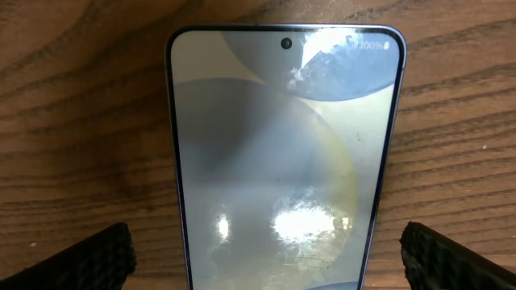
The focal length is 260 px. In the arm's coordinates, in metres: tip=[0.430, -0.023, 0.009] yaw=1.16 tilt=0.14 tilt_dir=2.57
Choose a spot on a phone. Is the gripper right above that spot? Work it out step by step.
Phone: at (284, 89)
Where the gripper would land: (255, 225)
Offset right in the image ≈ 0.010 m
Offset up in the image ≈ 0.053 m
Image right, in the arm's axes = (cos(yaw), sin(yaw)) = (cos(1.16), sin(1.16)) = (0.399, 0.917)
Image up, in the arm's axes = (-sin(yaw), cos(yaw)) = (-0.917, 0.399)
Move = offset right · image right + offset up · image up = 0.010 · (0.399, 0.917) + 0.053 · (-0.917, 0.399) = (-0.045, 0.030) m
New position = tip + move = (0.430, -0.023) + (-0.045, 0.030) = (0.385, 0.007) m
Length of the move = √((-0.045)² + 0.030²) = 0.054 m
Lined up (within 0.02 m)? 0.054 ≥ 0.02, so no
